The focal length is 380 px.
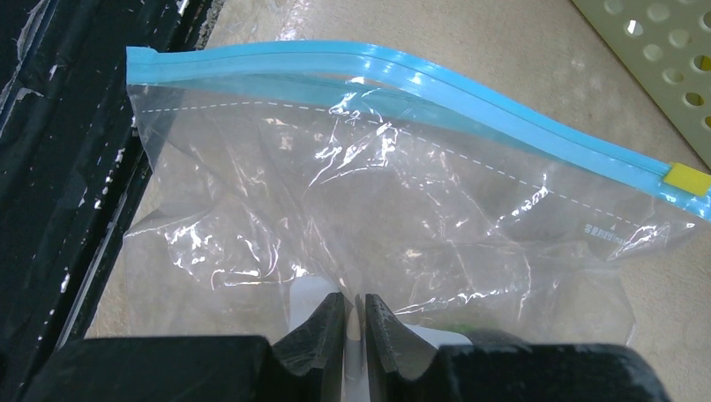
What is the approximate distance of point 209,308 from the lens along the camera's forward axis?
0.194 meters

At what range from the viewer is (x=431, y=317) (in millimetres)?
196

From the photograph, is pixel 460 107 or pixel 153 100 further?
pixel 153 100

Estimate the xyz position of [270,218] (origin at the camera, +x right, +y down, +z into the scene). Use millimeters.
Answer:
(-42, 8, 189)

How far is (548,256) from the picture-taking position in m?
0.200

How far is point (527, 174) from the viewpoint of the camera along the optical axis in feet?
0.639

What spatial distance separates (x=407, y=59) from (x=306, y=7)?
0.100 m

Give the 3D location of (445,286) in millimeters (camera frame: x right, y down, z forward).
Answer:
(47, 44, 198)

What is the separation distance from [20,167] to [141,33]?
91mm

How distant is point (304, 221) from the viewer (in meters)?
0.191

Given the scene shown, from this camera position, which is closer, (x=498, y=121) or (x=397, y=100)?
(x=498, y=121)

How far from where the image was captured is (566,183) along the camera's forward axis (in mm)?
192

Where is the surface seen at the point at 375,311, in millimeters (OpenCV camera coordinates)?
(6, 34, 116)

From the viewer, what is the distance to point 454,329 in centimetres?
19.7

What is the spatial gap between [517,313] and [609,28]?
0.154 metres

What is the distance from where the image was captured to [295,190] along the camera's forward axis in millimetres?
192

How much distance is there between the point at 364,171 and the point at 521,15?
12.0cm

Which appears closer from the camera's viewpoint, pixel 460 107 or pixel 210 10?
pixel 460 107

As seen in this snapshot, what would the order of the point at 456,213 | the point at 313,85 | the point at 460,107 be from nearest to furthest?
the point at 460,107, the point at 313,85, the point at 456,213

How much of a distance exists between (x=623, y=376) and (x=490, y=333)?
0.594 feet

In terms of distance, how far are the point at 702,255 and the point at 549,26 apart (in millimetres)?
149

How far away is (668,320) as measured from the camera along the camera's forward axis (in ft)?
0.657

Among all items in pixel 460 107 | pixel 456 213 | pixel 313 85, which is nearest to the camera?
pixel 460 107
